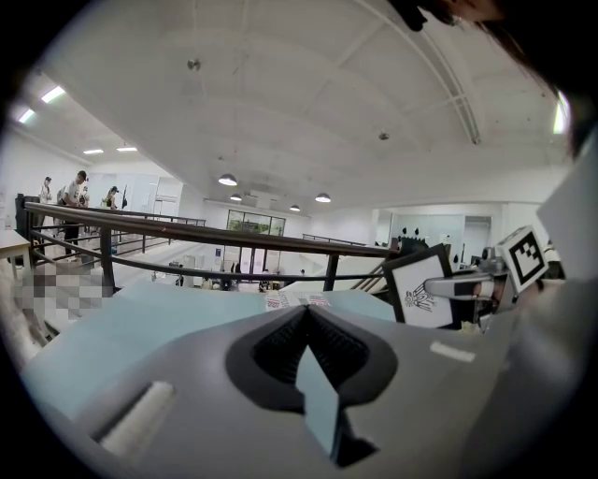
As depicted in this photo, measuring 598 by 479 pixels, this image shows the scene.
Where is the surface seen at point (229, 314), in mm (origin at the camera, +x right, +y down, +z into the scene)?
(-237, 252, 400)

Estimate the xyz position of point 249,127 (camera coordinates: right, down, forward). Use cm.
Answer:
(-129.7, -276.5, 289.3)

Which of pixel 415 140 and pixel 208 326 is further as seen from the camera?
pixel 415 140

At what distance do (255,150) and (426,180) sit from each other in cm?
478.9

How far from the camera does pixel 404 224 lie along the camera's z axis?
484.4cm

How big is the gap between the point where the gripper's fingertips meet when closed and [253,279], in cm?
68.3

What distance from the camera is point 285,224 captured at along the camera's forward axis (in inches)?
264.14

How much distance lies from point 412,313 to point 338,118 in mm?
3576

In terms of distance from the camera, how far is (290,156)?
412.7 cm

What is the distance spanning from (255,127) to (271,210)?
3998 mm

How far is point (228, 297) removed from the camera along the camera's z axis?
0.51 meters

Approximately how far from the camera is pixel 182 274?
568mm

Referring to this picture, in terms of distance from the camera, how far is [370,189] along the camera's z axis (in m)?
4.27

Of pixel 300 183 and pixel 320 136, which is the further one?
pixel 300 183

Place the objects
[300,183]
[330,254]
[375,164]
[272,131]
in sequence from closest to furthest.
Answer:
[330,254]
[272,131]
[375,164]
[300,183]

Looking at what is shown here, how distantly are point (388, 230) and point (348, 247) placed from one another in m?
5.24

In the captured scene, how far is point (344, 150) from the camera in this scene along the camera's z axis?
3488mm

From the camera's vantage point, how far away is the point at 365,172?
4.41 metres

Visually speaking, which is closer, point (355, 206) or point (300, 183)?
point (355, 206)

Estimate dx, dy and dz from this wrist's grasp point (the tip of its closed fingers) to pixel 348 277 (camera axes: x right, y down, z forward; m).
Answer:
(0.340, 0.238, 0.879)

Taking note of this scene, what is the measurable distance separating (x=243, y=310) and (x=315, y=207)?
6392 mm

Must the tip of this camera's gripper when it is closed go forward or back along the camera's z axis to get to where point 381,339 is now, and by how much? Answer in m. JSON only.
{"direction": "back", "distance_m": 0.058}

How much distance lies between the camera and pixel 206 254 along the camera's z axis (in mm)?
5804

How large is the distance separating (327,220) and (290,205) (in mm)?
1970

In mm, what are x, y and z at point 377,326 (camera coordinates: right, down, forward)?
(40, 47, 63)

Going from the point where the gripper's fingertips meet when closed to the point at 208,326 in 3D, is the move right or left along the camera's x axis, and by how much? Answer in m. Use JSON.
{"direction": "left", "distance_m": 0.272}

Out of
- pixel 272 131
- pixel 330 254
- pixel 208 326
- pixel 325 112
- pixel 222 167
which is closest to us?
pixel 208 326
